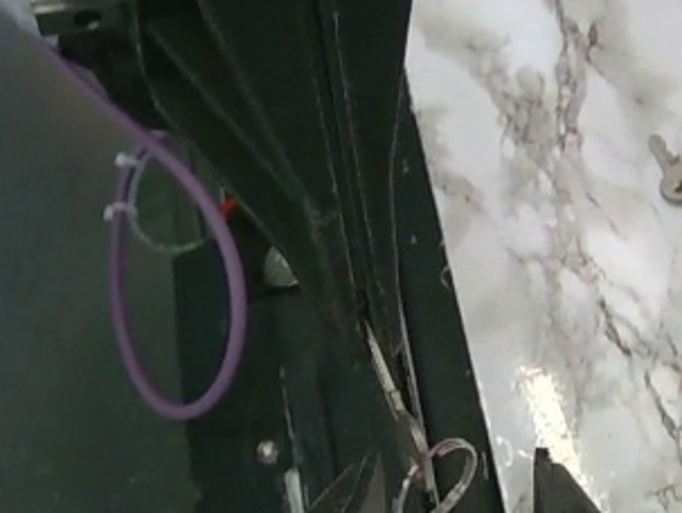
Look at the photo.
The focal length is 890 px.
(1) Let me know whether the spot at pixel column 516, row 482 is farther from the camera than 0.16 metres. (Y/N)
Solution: Y
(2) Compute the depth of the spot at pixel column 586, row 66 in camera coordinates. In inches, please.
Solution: 17.3 inches, roughly.
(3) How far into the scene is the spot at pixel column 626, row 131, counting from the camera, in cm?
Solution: Estimated at 41.3 centimetres.
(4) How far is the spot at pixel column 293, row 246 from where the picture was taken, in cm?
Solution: 19.2 centimetres, roughly.
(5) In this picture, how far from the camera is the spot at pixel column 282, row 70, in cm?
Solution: Roughly 15.9 centimetres.
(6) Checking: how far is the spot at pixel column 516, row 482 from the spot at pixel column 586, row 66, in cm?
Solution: Best guess: 21.0 centimetres.
